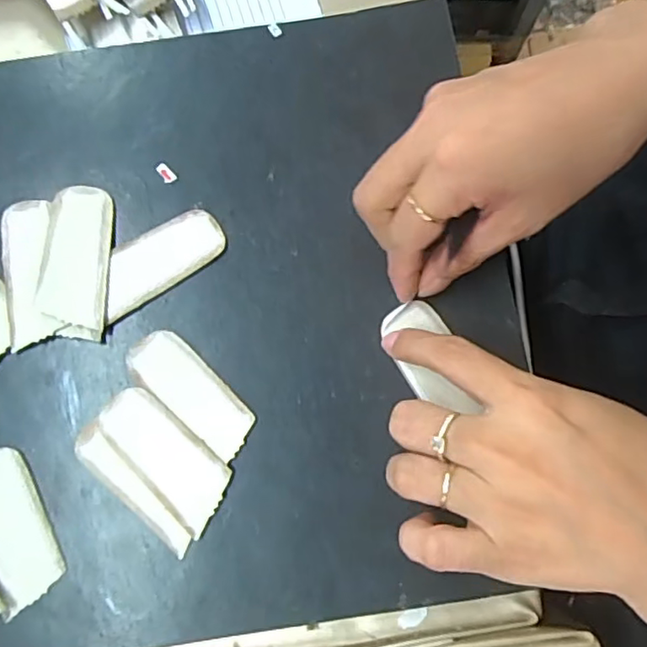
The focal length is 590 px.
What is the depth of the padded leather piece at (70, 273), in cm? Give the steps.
Opposite edges: (82, 185), (67, 336)
Physical size: about 7.5 cm
Size in the image = sqrt((82 - 67)^2 + (336 - 185)^2) = 152 px
Distance from the camera = focal length * physical size / size in the image = 590 * 7.5 / 152 = 29.1 cm
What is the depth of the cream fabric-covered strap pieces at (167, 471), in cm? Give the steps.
Opposite edges: (117, 394), (216, 509)
Physical size: about 7.1 cm
Size in the image = sqrt((216 - 117)^2 + (509 - 394)^2) = 152 px
Distance from the camera = focal length * physical size / size in the image = 590 * 7.1 / 152 = 27.6 cm
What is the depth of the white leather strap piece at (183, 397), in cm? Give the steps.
Opposite edges: (138, 342), (244, 442)
Physical size: about 7.0 cm
Size in the image = sqrt((244 - 138)^2 + (442 - 342)^2) = 146 px
Distance from the camera = focal length * physical size / size in the image = 590 * 7.0 / 146 = 28.3 cm
